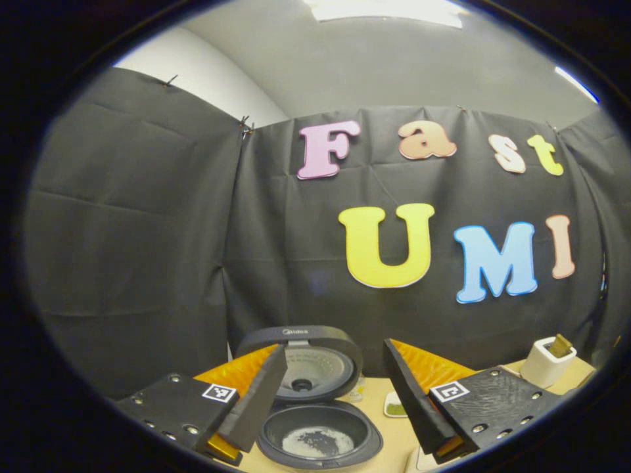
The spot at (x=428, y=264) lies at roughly 0.65 m from the camera.
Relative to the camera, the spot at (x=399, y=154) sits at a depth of 0.79 m.
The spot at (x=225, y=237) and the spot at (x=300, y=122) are 0.83 m apart.
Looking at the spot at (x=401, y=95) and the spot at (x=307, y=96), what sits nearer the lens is the spot at (x=401, y=95).
